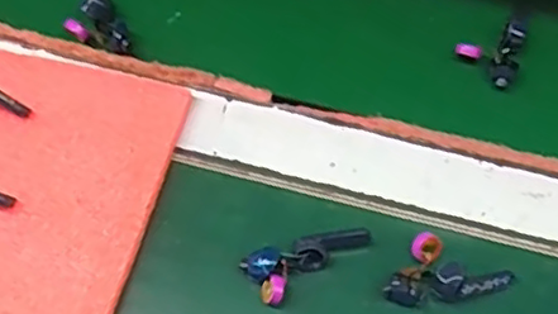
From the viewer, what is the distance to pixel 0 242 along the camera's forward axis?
332mm

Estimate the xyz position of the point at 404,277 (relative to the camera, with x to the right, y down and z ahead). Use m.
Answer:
(0.052, 0.050, 0.314)

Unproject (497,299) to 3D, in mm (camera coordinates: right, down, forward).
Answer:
(93, 60, 315)

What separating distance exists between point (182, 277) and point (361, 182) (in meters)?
0.089

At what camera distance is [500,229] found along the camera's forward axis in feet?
1.084

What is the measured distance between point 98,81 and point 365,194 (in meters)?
0.136

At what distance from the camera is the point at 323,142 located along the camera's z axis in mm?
358

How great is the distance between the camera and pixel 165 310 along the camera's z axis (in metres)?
0.318

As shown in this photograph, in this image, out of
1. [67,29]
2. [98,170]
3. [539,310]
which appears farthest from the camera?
[67,29]

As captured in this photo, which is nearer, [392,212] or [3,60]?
[392,212]

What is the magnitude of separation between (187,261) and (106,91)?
9.4 cm

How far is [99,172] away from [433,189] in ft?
0.486

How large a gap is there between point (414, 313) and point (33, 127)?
7.41 inches

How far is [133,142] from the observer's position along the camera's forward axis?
354 millimetres

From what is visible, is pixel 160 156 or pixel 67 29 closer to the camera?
pixel 160 156

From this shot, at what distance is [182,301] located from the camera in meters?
0.319

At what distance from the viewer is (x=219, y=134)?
363 millimetres

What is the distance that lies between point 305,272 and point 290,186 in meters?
0.043

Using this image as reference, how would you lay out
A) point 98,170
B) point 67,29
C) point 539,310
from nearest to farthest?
point 539,310 → point 98,170 → point 67,29

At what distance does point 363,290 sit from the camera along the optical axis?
321 mm

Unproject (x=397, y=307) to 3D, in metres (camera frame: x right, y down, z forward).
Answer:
(0.050, 0.063, 0.317)

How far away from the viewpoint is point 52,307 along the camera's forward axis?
1.036 ft
